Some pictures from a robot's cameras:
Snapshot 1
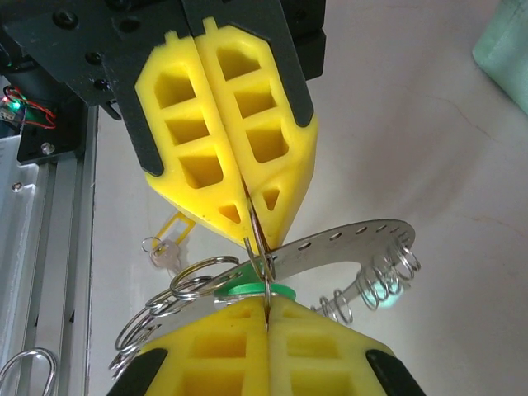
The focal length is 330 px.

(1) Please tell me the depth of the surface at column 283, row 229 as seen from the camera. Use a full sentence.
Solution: As far as I can tell, the surface at column 283, row 229 is 9.7 cm from the camera.
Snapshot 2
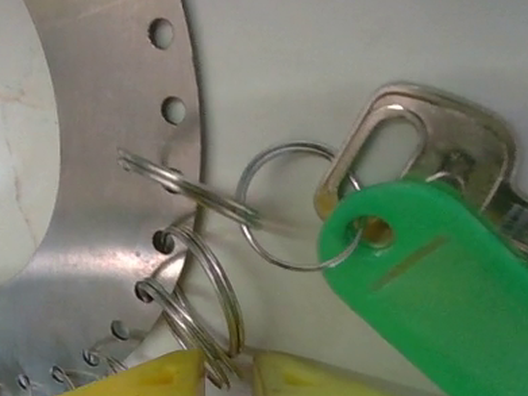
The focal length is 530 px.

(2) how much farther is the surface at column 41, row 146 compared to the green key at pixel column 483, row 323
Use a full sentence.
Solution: From the viewpoint, the surface at column 41, row 146 is farther than the green key at pixel column 483, row 323 by approximately 2.4 cm.
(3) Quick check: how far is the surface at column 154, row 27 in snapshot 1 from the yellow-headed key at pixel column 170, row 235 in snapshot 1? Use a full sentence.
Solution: Measured point to point, the surface at column 154, row 27 in snapshot 1 and the yellow-headed key at pixel column 170, row 235 in snapshot 1 are 22.7 cm apart.
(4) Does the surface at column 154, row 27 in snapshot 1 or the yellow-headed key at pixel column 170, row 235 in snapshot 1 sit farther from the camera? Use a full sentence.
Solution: Ranking the surface at column 154, row 27 in snapshot 1 and the yellow-headed key at pixel column 170, row 235 in snapshot 1 by depth, the farther comes out as the yellow-headed key at pixel column 170, row 235 in snapshot 1.
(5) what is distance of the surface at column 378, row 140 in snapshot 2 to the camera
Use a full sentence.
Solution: Looking through the camera, the surface at column 378, row 140 in snapshot 2 is about 7.2 cm away.
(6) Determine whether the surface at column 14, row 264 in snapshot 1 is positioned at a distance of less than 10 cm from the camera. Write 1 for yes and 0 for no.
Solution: 0
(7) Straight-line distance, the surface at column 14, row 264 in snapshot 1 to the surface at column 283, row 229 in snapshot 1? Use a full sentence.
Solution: The surface at column 14, row 264 in snapshot 1 and the surface at column 283, row 229 in snapshot 1 are 30.8 cm apart.
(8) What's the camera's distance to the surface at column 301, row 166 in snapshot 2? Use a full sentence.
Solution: Along the camera's viewing axis, the surface at column 301, row 166 in snapshot 2 is 7.8 cm out.
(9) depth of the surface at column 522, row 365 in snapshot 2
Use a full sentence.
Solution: Looking through the camera, the surface at column 522, row 365 in snapshot 2 is about 7.1 cm away.
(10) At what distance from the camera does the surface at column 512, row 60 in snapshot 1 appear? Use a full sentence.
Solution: The surface at column 512, row 60 in snapshot 1 lies at roughly 35.6 cm from the camera.
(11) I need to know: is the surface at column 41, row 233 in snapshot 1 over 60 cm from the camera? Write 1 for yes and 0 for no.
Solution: 0
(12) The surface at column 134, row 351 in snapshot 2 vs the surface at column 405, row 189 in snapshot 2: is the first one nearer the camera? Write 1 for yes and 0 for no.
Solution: 0
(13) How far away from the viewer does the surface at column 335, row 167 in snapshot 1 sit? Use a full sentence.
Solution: Relative to the camera, the surface at column 335, row 167 in snapshot 1 sits at a depth of 33.3 cm.
